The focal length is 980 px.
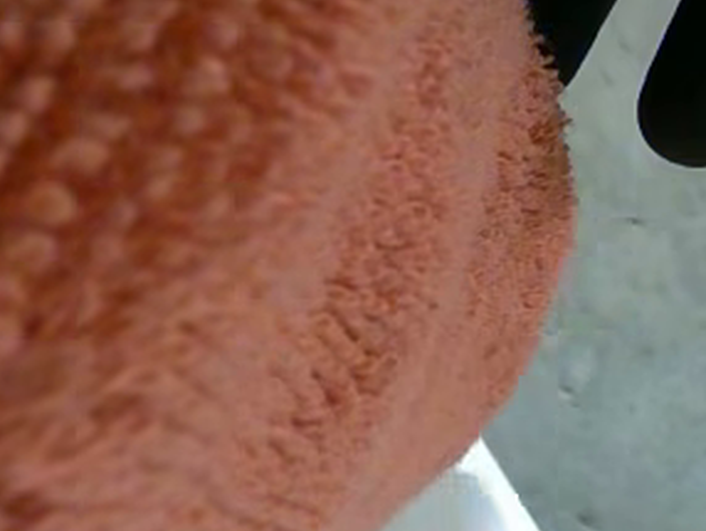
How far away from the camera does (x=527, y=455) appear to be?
540mm

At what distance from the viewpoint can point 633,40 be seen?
1.585 feet

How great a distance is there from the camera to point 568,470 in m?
0.546

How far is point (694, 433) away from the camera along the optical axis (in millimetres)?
553

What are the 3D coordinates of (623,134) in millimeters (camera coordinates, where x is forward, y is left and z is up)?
(497, -141, 68)

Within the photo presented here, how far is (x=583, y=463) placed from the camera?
1.794ft

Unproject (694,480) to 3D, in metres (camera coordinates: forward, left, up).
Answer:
(0.561, -0.193, -0.120)

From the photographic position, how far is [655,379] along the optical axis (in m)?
0.540

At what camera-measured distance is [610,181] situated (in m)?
0.503

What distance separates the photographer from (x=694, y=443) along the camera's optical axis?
55.5 cm

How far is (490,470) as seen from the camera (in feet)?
1.115
